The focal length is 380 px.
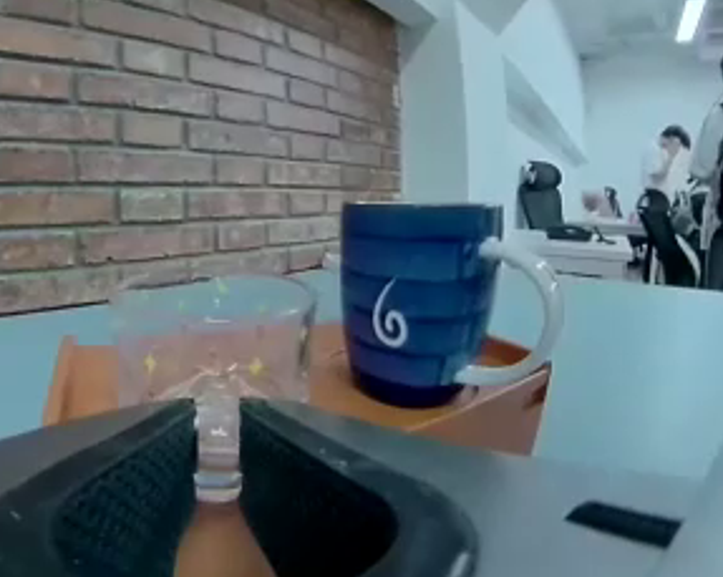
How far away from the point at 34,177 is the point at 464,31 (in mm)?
1119

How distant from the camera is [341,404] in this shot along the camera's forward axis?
18.0 centimetres

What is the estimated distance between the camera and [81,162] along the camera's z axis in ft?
1.291

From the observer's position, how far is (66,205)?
38.8cm

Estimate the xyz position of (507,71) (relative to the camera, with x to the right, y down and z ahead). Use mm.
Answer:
(691, -889, 1571)

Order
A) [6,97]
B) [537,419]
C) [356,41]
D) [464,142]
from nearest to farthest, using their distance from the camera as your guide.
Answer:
[537,419] < [6,97] < [356,41] < [464,142]

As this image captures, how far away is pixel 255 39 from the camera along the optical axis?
0.606 m

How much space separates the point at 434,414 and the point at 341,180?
0.764 meters

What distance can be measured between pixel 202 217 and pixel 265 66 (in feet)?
1.080

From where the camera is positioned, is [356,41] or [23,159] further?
[356,41]

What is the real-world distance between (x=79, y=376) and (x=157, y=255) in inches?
16.86

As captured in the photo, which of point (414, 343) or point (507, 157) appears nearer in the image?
point (414, 343)

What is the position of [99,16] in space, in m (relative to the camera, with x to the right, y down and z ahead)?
(-0.342, -0.389, 0.361)

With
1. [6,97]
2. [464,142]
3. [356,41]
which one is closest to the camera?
[6,97]

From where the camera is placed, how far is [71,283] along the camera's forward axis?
1.363 ft

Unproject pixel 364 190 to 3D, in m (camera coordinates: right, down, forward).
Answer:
(0.013, -0.243, 0.963)

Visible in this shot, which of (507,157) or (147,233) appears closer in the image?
(147,233)

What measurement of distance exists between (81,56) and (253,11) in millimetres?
365

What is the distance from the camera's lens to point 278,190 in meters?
0.716

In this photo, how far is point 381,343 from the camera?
173 millimetres

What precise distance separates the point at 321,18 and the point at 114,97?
553 millimetres

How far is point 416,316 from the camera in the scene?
0.544ft

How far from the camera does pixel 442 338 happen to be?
0.169 meters
